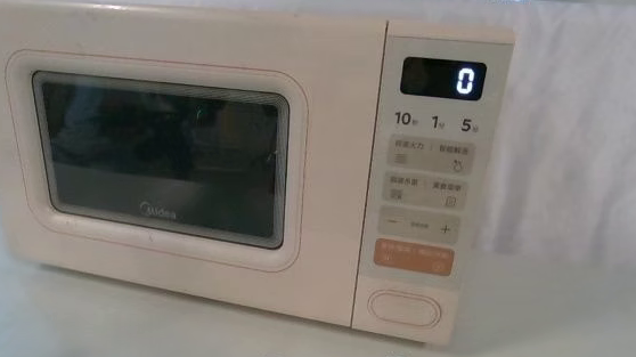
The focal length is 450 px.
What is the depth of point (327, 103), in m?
0.32
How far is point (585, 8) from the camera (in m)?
0.54
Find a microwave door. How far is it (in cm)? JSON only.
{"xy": [165, 160], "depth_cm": 37.2}
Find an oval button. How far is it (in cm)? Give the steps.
Position in the image: (404, 309)
Edges: (368, 302), (442, 314)
Span in pixels = √((442 − 368)² + (314 − 302)²) = 75 px
Physical span ≈ 5.8 cm
Distance = focal length × physical span ÷ span in pixels = 450 × 5.8 ÷ 75 = 34.8 cm
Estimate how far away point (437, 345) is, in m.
0.39
